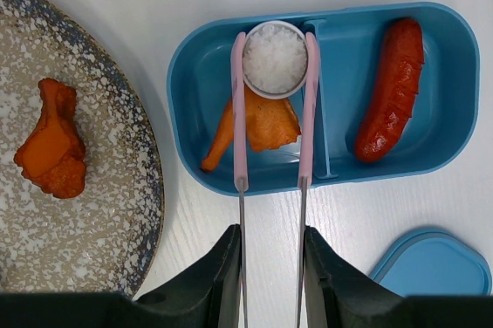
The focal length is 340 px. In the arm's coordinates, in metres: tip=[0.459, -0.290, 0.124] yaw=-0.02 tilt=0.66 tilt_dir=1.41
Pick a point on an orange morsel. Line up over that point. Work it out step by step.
Orange morsel: at (262, 128)
Going straight down, the gripper lands at: (263, 192)
Error right in the image ≈ -0.001 m
Error up in the image ≈ 0.043 m
Image right, in the arm's axes = (cos(yaw), sin(yaw)) = (cos(-0.02), sin(-0.02)) = (1.000, -0.020)
Image up, in the arm's axes = (-sin(yaw), cos(yaw)) = (0.020, 1.000)
Move = error right * image right + error up * image up = -0.001 * (1.000, -0.020) + 0.043 * (0.020, 1.000) = (0.000, 0.043) m
Goal = tip + move = (0.459, -0.290) + (0.000, 0.043) = (0.459, -0.247) m
Distance to move = sqrt(0.000^2 + 0.043^2) = 0.043 m
Lined up before moving (within 0.02 m)? 0.043 >= 0.02, so no
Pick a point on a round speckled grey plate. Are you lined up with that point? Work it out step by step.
Round speckled grey plate: at (105, 196)
Going straight down, the gripper lands at: (263, 192)
Error right in the image ≈ -0.110 m
Error up in the image ≈ -0.006 m
Image right, in the arm's axes = (cos(yaw), sin(yaw)) = (cos(-0.02), sin(-0.02)) = (1.000, -0.020)
Image up, in the arm's axes = (-sin(yaw), cos(yaw)) = (0.020, 1.000)
Move = error right * image right + error up * image up = -0.110 * (1.000, -0.020) + (-0.006) * (0.020, 1.000) = (-0.110, -0.004) m
Goal = tip + move = (0.459, -0.290) + (-0.110, -0.004) = (0.349, -0.294) m
Distance to move = sqrt((-0.110)^2 + (-0.004)^2) = 0.110 m
Lined up (within 0.02 m)? 0.110 >= 0.02, so no
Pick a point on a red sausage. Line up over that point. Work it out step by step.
Red sausage: at (391, 92)
Going straight down, the gripper lands at: (263, 192)
Error right in the image ≈ 0.083 m
Error up in the image ≈ 0.068 m
Image right, in the arm's axes = (cos(yaw), sin(yaw)) = (cos(-0.02), sin(-0.02)) = (1.000, -0.020)
Image up, in the arm's axes = (-sin(yaw), cos(yaw)) = (0.020, 1.000)
Move = error right * image right + error up * image up = 0.083 * (1.000, -0.020) + 0.068 * (0.020, 1.000) = (0.084, 0.066) m
Goal = tip + move = (0.459, -0.290) + (0.084, 0.066) = (0.543, -0.224) m
Distance to move = sqrt(0.084^2 + 0.066^2) = 0.107 m
Lined up before moving (within 0.02 m)? 0.107 >= 0.02, so no
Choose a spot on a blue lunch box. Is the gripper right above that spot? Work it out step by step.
Blue lunch box: at (188, 83)
Going straight down, the gripper lands at: (263, 192)
Error right in the image ≈ -0.048 m
Error up in the image ≈ 0.072 m
Image right, in the arm's axes = (cos(yaw), sin(yaw)) = (cos(-0.02), sin(-0.02)) = (1.000, -0.020)
Image up, in the arm's axes = (-sin(yaw), cos(yaw)) = (0.020, 1.000)
Move = error right * image right + error up * image up = -0.048 * (1.000, -0.020) + 0.072 * (0.020, 1.000) = (-0.047, 0.073) m
Goal = tip + move = (0.459, -0.290) + (-0.047, 0.073) = (0.412, -0.217) m
Distance to move = sqrt((-0.047)^2 + 0.073^2) = 0.087 m
Lined up (within 0.02 m)? 0.087 >= 0.02, so no
